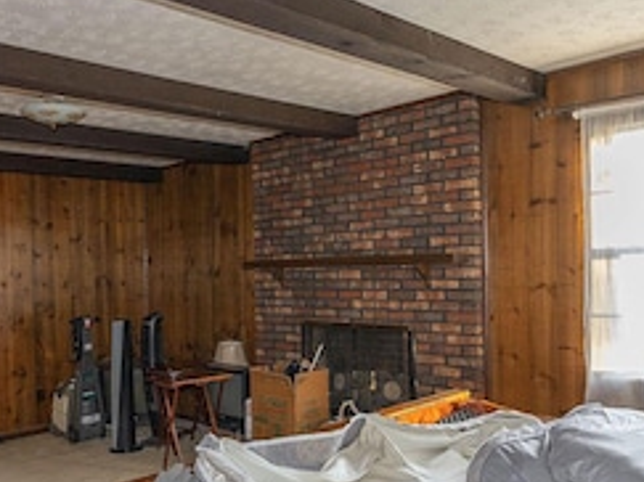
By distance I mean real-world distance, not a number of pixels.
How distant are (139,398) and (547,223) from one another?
3.53 meters

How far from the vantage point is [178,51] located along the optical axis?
11.2 ft

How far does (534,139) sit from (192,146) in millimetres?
2585

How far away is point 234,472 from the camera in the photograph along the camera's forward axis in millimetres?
1814

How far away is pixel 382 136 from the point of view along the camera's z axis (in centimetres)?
484

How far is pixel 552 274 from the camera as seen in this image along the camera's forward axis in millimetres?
4088

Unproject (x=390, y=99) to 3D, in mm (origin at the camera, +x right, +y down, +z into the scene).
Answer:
(395, -884, 4585)

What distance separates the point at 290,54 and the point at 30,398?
13.1ft

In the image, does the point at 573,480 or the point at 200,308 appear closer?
the point at 573,480

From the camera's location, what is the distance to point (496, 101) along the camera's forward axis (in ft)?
14.2

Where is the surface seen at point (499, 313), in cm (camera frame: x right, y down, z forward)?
(101, 45, 429)

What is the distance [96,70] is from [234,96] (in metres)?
0.93

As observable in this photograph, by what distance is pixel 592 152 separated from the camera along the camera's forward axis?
3944mm

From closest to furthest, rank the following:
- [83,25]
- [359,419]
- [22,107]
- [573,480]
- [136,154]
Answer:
1. [573,480]
2. [359,419]
3. [83,25]
4. [22,107]
5. [136,154]

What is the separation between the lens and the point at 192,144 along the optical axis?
5494 mm

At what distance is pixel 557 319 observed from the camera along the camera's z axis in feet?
13.3

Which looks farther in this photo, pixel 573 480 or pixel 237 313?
pixel 237 313

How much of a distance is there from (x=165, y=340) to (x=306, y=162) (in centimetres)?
239

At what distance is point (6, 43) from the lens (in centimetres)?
311

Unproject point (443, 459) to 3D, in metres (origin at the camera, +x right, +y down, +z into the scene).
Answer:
(0.38, 0.71, 2.30)

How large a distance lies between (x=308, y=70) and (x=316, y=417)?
7.49ft

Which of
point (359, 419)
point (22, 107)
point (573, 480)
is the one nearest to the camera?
point (573, 480)

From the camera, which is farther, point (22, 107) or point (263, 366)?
point (263, 366)
